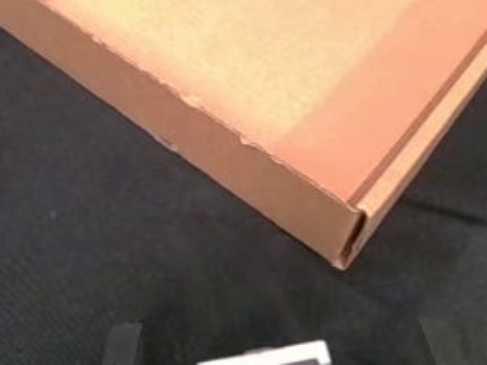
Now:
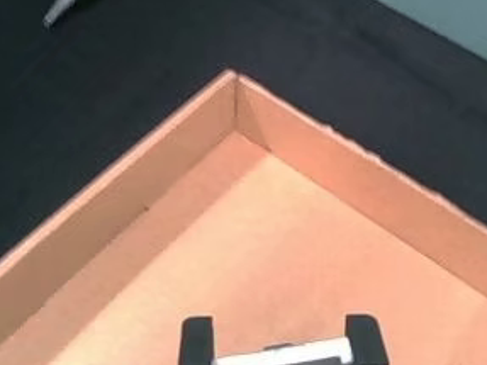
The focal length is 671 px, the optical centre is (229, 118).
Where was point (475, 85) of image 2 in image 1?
out of view
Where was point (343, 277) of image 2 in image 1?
out of view
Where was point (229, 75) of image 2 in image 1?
out of view
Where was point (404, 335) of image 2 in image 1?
out of view
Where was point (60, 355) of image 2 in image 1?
out of view
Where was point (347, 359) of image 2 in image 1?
on the gripper
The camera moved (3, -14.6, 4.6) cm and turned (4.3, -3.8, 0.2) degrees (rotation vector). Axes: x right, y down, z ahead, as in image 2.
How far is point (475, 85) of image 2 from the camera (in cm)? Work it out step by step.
Match in image 1: out of view, so can't triangulate
Depth by eye ≈ 37.5 cm
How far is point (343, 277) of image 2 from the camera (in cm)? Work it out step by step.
Match in image 1: out of view, so can't triangulate
Depth by eye ≈ 29.9 cm
